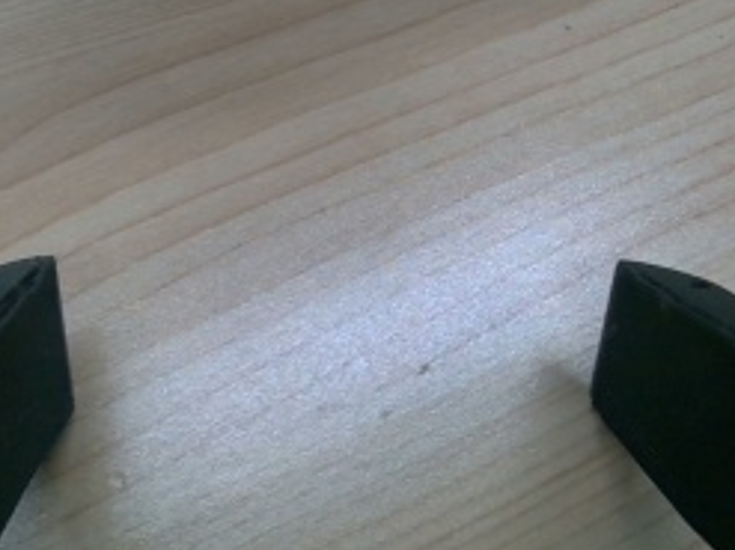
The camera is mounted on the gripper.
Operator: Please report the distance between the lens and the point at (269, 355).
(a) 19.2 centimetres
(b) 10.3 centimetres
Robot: (b)
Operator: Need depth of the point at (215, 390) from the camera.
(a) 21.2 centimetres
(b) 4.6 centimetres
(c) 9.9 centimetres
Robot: (c)
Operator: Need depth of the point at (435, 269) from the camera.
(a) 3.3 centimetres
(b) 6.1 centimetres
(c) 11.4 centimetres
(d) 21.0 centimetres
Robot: (c)
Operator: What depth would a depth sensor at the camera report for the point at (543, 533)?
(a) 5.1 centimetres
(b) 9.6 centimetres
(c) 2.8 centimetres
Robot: (b)
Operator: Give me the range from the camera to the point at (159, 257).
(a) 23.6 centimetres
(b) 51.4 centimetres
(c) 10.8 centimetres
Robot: (c)
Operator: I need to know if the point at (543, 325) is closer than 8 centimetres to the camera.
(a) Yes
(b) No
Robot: (b)
